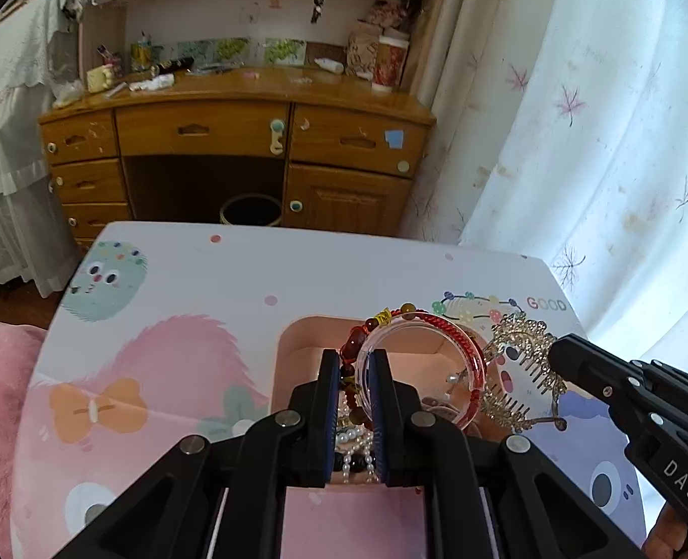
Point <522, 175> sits 41.1cm from the camera.
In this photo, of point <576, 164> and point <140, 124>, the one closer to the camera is point <576, 164>.
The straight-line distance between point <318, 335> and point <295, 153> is 60.1cm.
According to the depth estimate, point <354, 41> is 83.3cm from the camera.
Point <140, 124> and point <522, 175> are 87.0cm apart.
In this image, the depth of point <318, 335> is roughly 25.4cm.
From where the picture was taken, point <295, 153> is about 72.3cm away.
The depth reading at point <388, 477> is 6.5cm.
